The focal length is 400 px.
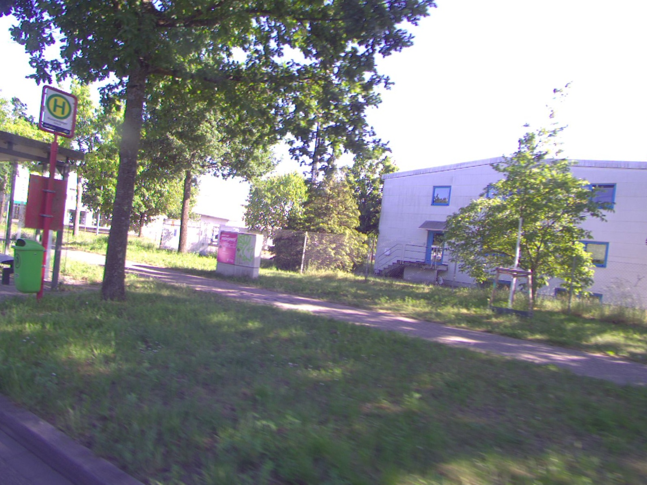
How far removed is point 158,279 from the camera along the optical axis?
10.2 m

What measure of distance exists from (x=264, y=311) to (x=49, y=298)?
11.2 feet

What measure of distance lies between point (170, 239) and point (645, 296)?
23.1m

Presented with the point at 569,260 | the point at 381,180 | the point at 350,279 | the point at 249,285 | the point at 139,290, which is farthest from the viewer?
the point at 381,180

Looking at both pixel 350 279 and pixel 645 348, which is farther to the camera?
pixel 350 279

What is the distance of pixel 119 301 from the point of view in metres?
6.26

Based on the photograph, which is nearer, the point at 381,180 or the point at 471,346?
the point at 471,346

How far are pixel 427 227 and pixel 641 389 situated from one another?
67.3ft

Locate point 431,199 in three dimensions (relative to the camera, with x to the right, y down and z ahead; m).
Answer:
(6.88, -2.66, 26.22)

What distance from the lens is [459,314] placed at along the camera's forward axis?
9.73 meters

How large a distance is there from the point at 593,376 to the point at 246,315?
5255mm

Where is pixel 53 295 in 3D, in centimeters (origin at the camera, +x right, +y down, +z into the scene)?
(-422, 80, 599)

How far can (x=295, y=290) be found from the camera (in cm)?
1083

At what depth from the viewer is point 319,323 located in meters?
6.65

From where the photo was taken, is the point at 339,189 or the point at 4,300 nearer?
the point at 4,300

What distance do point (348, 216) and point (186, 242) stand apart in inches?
298

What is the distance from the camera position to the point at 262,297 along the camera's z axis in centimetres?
945

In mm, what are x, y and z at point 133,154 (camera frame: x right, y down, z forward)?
(-3107, -1376, 6382)

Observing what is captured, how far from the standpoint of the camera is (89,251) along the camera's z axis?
14.7 metres

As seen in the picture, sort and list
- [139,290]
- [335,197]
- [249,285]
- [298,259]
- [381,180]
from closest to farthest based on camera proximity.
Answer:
[139,290] → [249,285] → [298,259] → [335,197] → [381,180]

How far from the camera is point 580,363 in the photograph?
6586 mm

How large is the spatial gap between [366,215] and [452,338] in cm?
2355

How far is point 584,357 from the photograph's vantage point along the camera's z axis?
709 centimetres
